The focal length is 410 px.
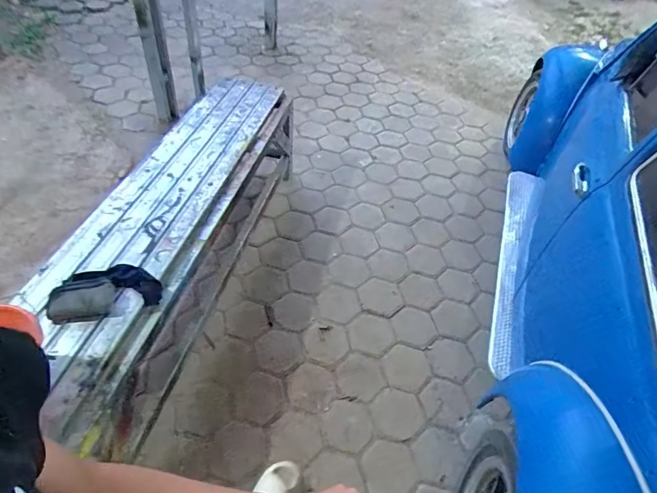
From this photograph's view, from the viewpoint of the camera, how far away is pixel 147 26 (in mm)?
2438

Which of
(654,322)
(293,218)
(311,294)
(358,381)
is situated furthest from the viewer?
(293,218)

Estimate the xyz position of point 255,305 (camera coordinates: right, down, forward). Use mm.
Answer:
(-319, 259, 1813)

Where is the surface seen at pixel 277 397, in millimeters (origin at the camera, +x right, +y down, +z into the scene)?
(-193, 569, 1556)

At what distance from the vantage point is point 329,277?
1.989 meters

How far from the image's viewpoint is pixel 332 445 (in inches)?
58.00

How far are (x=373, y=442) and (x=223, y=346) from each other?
2.260 ft

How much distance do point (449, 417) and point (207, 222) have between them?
115.4cm

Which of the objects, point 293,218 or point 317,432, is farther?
point 293,218

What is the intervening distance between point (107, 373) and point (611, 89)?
1.898 metres

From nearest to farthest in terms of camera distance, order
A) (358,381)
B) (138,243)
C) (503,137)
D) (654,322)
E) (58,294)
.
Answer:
(654,322)
(58,294)
(138,243)
(358,381)
(503,137)

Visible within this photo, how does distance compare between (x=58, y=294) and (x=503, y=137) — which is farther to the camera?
(x=503, y=137)

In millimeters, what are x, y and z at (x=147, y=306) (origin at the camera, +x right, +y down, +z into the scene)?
(-514, 170, 1176)

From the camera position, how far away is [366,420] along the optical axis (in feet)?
5.095

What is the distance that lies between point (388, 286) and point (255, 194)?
2.679ft

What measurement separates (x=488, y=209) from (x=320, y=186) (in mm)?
954

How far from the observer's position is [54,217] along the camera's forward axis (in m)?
1.960

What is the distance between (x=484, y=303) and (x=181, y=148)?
4.827 ft

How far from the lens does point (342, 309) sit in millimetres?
1877

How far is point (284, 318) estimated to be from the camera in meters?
1.774

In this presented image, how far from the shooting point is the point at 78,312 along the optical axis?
3.651ft

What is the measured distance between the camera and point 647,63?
4.593 feet
